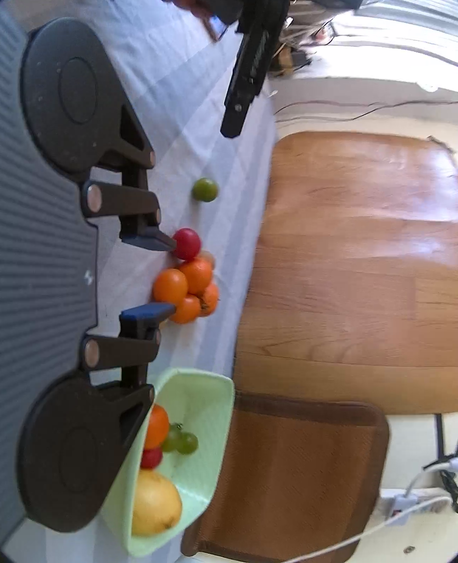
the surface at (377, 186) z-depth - 54 cm
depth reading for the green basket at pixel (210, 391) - 27 cm
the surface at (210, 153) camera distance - 31 cm
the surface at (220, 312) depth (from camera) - 38 cm
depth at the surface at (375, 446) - 31 cm
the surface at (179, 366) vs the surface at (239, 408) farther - the surface at (239, 408)
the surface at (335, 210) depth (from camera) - 54 cm
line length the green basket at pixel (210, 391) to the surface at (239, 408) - 20 cm
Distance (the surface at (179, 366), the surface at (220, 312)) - 13 cm
